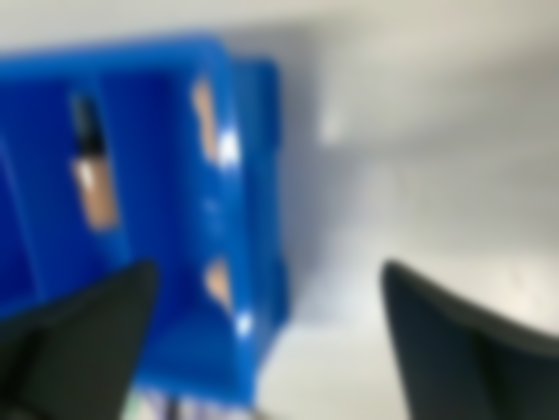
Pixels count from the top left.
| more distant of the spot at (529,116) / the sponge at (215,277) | the sponge at (215,277) |
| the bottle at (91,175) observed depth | 0.267 m |
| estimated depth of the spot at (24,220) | 0.275 m |
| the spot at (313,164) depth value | 0.258 m |
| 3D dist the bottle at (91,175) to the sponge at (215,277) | 0.108 m |
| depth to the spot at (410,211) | 0.247 m |
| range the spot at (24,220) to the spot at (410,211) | 0.259 m |
